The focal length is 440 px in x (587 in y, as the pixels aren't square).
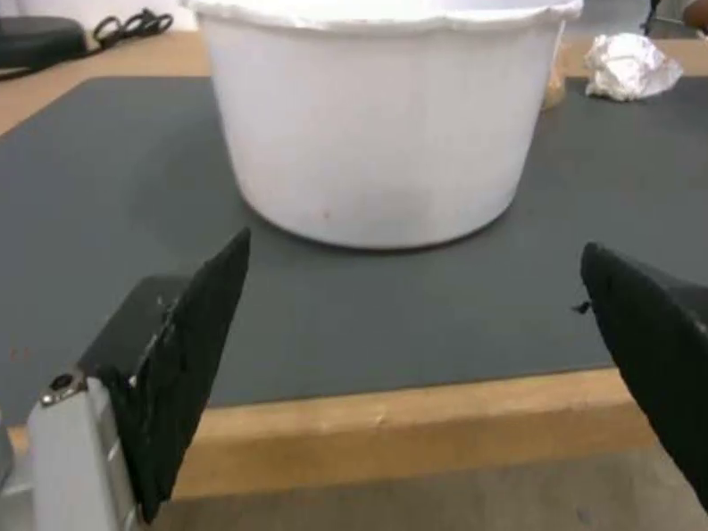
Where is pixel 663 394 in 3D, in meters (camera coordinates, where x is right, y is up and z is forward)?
(0.067, -0.021, 0.089)

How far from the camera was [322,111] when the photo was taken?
0.615 ft

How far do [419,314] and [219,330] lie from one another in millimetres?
104

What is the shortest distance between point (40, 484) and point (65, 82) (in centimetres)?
49.4

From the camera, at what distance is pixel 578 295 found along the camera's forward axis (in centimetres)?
20.0

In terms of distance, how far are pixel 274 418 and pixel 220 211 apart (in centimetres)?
12.9

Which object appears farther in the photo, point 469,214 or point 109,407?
point 469,214

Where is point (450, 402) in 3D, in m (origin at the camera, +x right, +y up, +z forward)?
(0.036, -0.038, 0.160)

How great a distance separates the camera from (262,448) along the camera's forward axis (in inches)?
6.09

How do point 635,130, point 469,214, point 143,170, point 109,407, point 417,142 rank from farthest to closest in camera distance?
point 635,130 > point 143,170 > point 469,214 > point 417,142 > point 109,407

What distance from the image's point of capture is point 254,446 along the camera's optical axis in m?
0.155

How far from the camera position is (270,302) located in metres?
0.197

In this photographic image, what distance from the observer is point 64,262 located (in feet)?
0.711

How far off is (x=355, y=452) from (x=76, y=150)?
0.923ft

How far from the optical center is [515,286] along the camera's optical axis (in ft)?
0.678

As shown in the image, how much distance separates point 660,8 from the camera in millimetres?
1912

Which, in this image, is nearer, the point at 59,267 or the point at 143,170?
the point at 59,267

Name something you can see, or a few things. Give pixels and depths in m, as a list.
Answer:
- bowl (381,103): 0.182 m
